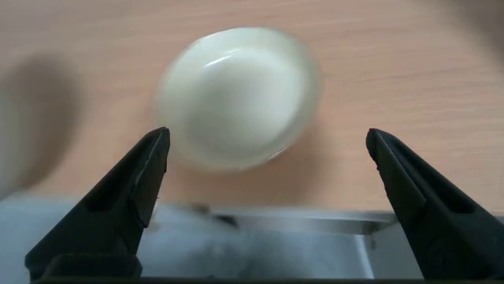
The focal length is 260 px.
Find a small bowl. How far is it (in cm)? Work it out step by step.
Pixel: (237, 99)
Edge pixels: (159, 124), (318, 71)
Size in the image = √((318 - 159)² + (124 - 71)²) = 168 px
Actual size ≈ 17.9 cm
Depth = focal length × actual size / size in the image = 260 × 17.9 / 168 = 27.7 cm
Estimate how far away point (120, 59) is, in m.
0.35
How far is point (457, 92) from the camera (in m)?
0.23
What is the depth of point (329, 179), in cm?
22.1
